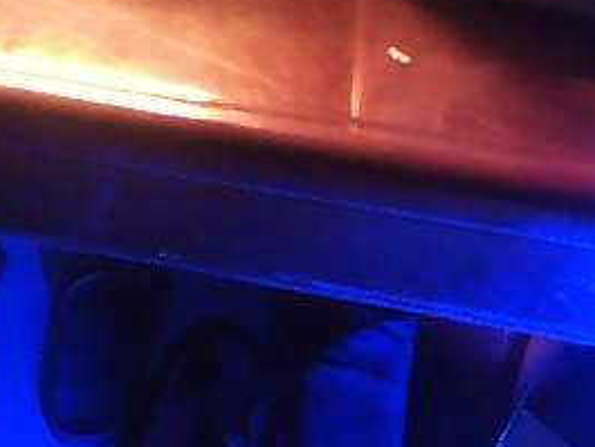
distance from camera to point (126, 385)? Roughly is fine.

115 centimeters.

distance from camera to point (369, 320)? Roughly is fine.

83 centimeters.

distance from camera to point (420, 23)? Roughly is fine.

33 centimeters.

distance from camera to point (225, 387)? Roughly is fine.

115 centimeters.

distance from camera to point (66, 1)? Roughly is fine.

34 centimeters.

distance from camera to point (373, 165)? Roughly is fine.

29 centimeters.

